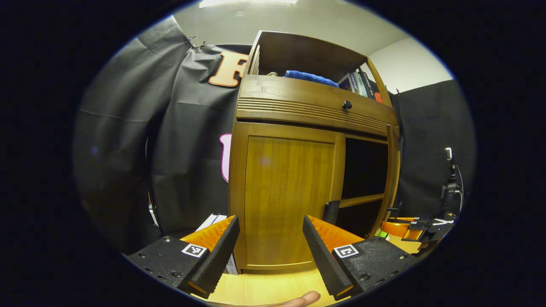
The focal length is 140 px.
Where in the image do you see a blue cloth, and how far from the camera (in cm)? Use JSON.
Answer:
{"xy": [312, 77], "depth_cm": 32.5}

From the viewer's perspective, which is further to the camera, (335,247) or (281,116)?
(281,116)

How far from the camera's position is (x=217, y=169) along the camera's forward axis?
0.626 m

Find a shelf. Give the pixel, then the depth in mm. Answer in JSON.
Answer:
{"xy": [362, 199], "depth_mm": 345}

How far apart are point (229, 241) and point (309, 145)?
0.258 meters

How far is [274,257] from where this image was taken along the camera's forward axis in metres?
0.281

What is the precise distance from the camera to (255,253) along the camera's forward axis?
27.5 centimetres

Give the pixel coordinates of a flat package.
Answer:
(213, 221)

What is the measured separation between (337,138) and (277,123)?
15.1cm

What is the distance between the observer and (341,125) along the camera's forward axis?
0.302m

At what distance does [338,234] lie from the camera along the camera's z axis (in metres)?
0.093

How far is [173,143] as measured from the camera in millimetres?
465

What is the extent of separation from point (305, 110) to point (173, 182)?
58.7 cm

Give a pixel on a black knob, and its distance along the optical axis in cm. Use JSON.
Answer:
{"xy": [347, 104], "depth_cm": 29.1}

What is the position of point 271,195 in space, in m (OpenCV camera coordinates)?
(-0.002, 0.096, 0.283)

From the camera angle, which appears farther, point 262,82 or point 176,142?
point 176,142

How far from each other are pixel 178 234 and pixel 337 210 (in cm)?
72.9

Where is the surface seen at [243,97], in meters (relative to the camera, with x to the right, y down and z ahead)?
(-0.067, -0.152, 0.281)

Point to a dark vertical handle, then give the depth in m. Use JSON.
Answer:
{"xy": [330, 212], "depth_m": 0.262}

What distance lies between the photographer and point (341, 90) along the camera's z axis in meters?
0.316

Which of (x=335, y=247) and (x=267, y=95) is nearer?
(x=335, y=247)

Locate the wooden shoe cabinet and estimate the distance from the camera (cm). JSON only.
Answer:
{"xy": [298, 91], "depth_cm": 30.0}

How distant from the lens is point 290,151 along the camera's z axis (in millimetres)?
290
